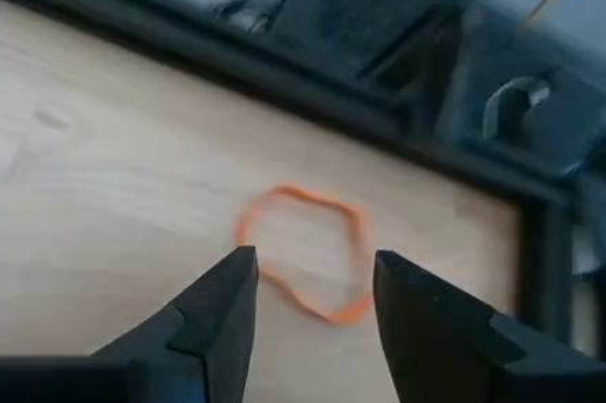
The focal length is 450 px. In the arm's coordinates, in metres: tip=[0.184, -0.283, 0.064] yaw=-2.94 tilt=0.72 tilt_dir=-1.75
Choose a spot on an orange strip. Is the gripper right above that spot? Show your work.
Orange strip: at (347, 316)
Going straight down, the gripper lands at: (248, 287)
Gap right in the image ≈ 0.043 m
Gap up in the image ≈ -0.011 m
Image right, in the arm's axes = (cos(yaw), sin(yaw)) = (cos(-2.94), sin(-2.94)) = (-0.980, -0.200)
Image up, in the arm's axes = (-sin(yaw), cos(yaw)) = (0.200, -0.980)
Move = gap right · image right + gap up · image up = 0.043 · (-0.980, -0.200) + (-0.011) · (0.200, -0.980) = (-0.044, 0.002) m
Goal = tip + move = (0.184, -0.283) + (-0.044, 0.002) = (0.140, -0.281) m
Distance to move = √((-0.044)² + 0.002²) = 0.044 m
Lined up (within 0.02 m)? 0.044 ≥ 0.02, so no
